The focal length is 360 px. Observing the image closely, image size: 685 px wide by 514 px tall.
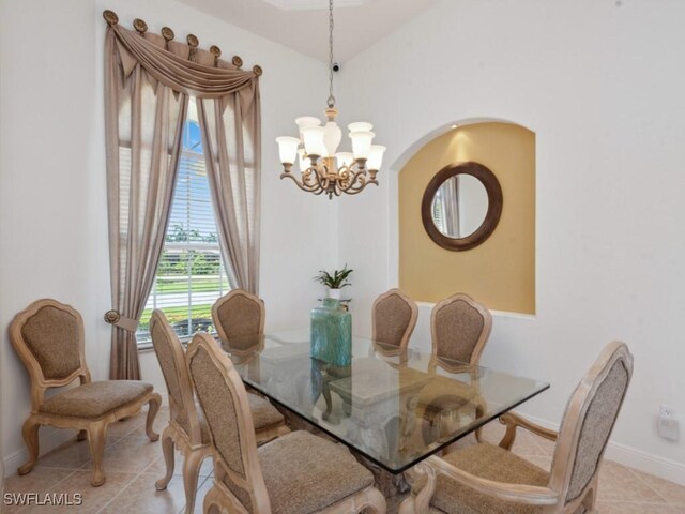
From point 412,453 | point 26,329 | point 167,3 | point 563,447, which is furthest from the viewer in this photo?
point 167,3

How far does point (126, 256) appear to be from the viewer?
3.07m

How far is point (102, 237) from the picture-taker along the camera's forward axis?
3016 millimetres

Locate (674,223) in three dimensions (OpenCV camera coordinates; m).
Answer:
(2.02, -0.20, 2.21)

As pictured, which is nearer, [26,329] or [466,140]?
[26,329]

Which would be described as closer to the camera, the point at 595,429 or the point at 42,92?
the point at 595,429

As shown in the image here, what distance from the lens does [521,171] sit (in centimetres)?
309

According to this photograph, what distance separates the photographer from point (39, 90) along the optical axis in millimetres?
2523

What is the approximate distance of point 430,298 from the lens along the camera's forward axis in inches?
148

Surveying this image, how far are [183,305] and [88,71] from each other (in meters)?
2.12

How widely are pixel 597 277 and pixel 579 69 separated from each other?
149 cm

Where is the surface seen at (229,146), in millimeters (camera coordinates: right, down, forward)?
(-1146, -1125, 3699)

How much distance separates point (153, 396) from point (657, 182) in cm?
363

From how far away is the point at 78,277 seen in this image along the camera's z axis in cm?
282

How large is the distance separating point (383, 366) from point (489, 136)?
232 cm

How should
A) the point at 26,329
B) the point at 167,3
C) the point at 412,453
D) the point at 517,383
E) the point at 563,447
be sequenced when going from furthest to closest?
the point at 167,3, the point at 26,329, the point at 517,383, the point at 412,453, the point at 563,447

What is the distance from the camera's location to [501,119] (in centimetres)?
306

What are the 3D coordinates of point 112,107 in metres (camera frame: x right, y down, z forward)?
(-1.89, -1.23, 3.00)

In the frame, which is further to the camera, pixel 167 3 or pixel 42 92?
pixel 167 3

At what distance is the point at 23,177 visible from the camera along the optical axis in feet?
7.97

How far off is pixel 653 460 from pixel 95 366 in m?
4.03

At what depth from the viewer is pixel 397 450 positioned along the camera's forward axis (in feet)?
4.38

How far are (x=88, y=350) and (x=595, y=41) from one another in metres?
4.38
